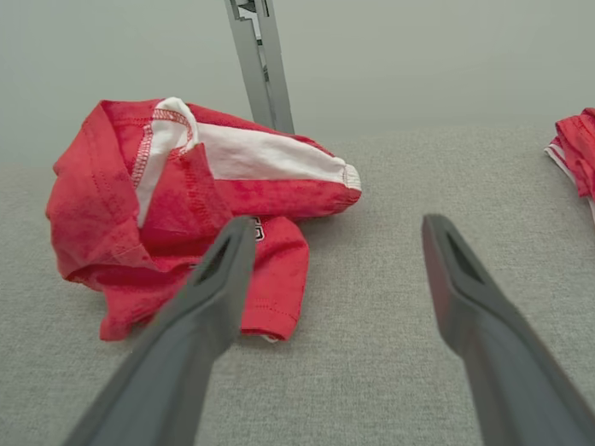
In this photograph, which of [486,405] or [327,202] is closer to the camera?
[486,405]

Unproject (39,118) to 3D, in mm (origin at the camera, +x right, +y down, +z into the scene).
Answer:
(-543, -220, 900)

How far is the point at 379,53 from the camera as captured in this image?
0.705 m

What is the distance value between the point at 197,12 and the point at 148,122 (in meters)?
0.567

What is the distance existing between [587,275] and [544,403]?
0.238 meters

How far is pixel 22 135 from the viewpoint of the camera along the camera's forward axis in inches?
36.66

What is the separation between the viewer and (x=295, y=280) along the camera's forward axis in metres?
0.253

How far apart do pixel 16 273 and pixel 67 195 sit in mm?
158

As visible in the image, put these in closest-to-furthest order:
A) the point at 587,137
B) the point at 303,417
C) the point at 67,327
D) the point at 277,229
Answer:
1. the point at 303,417
2. the point at 277,229
3. the point at 67,327
4. the point at 587,137

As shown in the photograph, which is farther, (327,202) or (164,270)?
(327,202)

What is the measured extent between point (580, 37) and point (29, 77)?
3.346 feet

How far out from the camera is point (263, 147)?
27.4 cm

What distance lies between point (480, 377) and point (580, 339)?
0.191 meters

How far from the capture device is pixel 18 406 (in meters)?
0.248

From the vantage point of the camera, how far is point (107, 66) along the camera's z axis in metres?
0.806

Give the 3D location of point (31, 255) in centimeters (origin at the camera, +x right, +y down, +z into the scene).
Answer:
(-22.0, 2.7, 36.1)

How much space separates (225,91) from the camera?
795 mm

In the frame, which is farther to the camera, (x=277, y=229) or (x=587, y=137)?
(x=587, y=137)

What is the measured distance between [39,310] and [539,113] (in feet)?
2.563

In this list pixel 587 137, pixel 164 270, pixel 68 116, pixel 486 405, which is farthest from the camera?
pixel 68 116

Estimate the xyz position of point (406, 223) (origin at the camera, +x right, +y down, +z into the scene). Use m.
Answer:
(0.084, 0.000, 0.319)

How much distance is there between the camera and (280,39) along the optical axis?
72.1 cm

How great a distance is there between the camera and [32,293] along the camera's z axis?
0.319 m
